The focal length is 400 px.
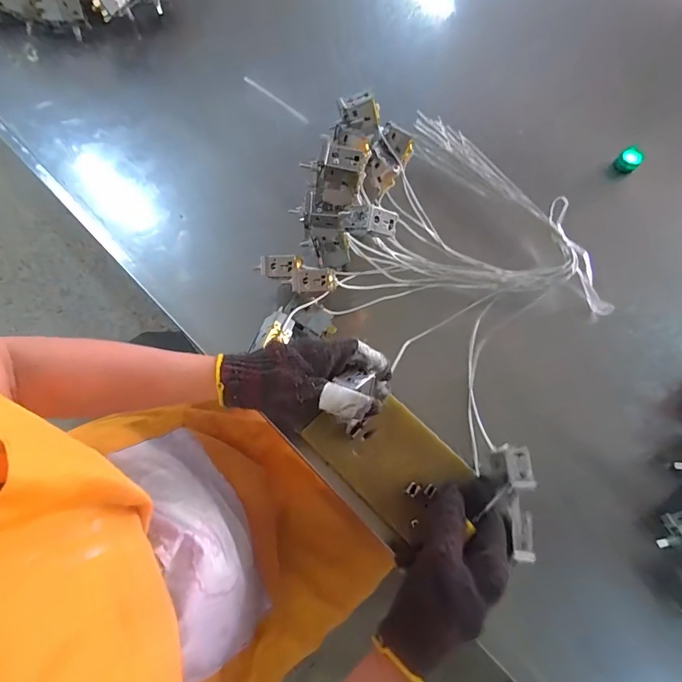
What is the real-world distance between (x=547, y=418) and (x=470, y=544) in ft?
0.87

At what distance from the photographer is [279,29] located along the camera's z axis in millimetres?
1433

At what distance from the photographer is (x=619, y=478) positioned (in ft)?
1.49

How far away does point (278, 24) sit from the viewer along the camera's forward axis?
1.40 meters

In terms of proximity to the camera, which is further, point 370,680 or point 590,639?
point 590,639

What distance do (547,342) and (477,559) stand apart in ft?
1.12

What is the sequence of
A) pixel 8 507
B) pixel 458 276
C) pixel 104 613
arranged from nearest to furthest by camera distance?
pixel 8 507, pixel 104 613, pixel 458 276

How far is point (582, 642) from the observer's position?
50.0cm

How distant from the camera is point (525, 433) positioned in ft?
1.76

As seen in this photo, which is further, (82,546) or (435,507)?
(435,507)

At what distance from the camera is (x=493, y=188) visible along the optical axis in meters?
0.54

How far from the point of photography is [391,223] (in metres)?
0.39

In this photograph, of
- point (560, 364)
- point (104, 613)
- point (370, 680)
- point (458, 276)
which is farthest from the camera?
point (560, 364)

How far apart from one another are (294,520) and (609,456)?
1.300 feet

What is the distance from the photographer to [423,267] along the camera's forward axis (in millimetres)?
495

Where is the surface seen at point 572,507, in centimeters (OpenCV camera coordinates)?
(27.5, 19.7, 47.6)

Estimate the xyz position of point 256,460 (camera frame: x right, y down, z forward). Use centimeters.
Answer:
(-11.7, 16.6, 55.7)

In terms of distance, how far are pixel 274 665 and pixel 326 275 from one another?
419 millimetres

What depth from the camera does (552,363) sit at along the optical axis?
54.7 cm

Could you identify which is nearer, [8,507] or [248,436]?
[8,507]

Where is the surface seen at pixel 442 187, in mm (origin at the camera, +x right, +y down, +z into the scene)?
(142, -215, 563)

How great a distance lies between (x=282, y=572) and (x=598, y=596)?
0.41 meters

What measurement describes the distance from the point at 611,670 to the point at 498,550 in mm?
316
